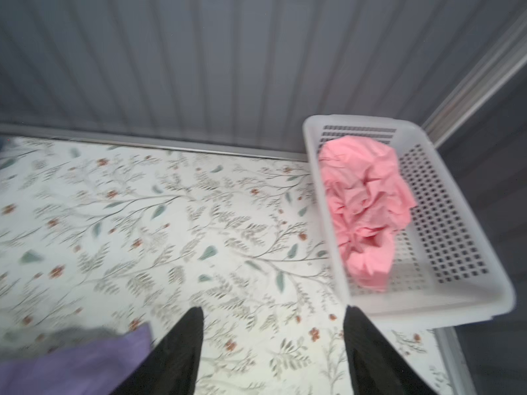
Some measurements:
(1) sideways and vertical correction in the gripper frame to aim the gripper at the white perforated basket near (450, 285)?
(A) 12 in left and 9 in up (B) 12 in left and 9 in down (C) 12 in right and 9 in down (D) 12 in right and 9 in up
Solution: (C)
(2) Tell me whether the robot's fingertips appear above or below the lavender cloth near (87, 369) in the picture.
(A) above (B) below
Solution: (A)
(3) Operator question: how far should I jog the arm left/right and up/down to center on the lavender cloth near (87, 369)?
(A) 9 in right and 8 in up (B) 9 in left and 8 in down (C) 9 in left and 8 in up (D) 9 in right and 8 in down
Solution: (B)
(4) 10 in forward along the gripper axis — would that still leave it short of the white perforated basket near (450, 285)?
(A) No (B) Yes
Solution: (A)
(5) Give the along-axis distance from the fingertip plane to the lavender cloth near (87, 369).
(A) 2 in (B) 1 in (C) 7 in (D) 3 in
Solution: (D)
